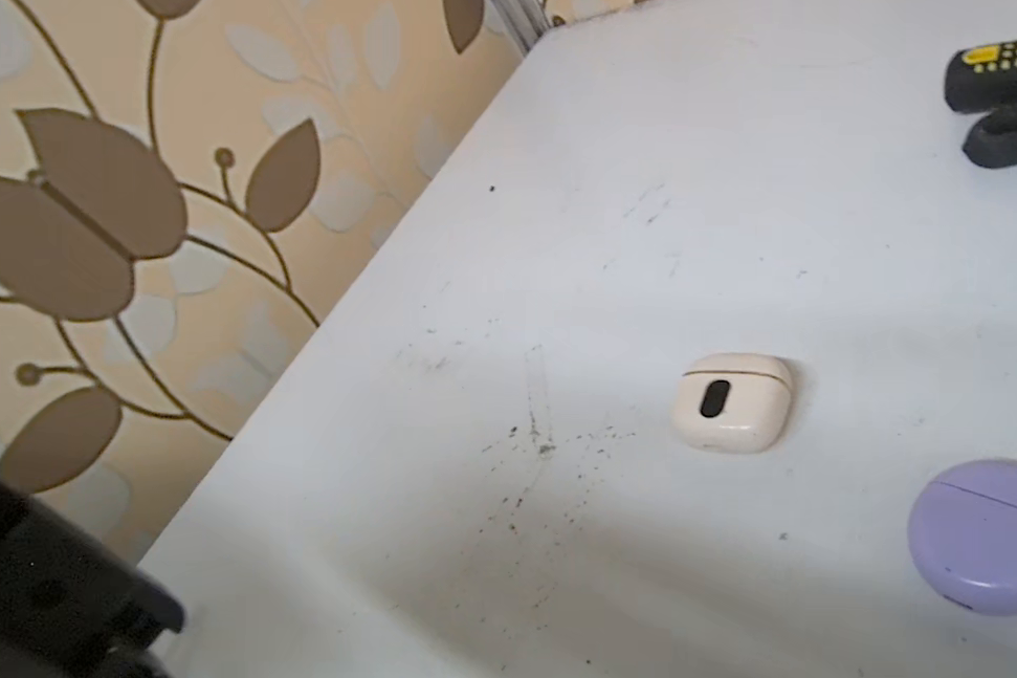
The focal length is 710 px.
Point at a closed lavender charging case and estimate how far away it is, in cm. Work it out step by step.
Pixel: (996, 534)
Endpoints: (999, 460), (999, 615)
Span in pixels = 615 − 460 = 155 px
Physical span ≈ 4.8 cm
Depth = focal length × physical span / span in pixels = 710 × 4.8 / 155 = 22.0 cm
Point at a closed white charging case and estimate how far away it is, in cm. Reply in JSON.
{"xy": [732, 403], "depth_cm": 31.0}
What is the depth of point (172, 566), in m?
0.539
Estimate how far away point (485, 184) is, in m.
0.630
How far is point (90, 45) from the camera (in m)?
0.555
